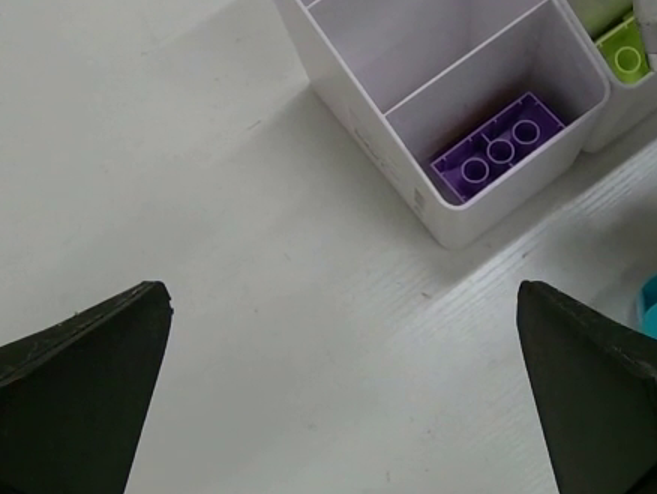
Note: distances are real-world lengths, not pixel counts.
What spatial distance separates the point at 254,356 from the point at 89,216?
0.450 ft

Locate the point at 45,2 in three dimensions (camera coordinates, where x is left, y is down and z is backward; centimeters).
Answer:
(20.0, -17.3, -41.9)

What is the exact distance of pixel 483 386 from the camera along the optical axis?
29.3 centimetres

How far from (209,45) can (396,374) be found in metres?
0.241

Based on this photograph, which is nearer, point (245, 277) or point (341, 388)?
point (341, 388)

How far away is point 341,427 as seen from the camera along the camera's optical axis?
30.0 centimetres

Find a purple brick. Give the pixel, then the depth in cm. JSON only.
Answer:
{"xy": [492, 146], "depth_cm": 28.3}

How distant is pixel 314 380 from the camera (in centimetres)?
30.9

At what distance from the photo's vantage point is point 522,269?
1.001 ft

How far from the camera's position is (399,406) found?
0.977 feet

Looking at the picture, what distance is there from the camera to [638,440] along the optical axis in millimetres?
84

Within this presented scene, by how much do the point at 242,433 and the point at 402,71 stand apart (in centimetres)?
21.1

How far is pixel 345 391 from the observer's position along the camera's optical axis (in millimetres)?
305

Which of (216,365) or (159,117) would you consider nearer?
(216,365)

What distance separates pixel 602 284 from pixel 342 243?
0.139 meters

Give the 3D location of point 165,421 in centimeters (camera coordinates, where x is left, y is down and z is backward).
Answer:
(8.6, 9.2, -31.8)

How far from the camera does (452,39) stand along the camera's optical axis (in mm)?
323

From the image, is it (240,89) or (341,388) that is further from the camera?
(240,89)
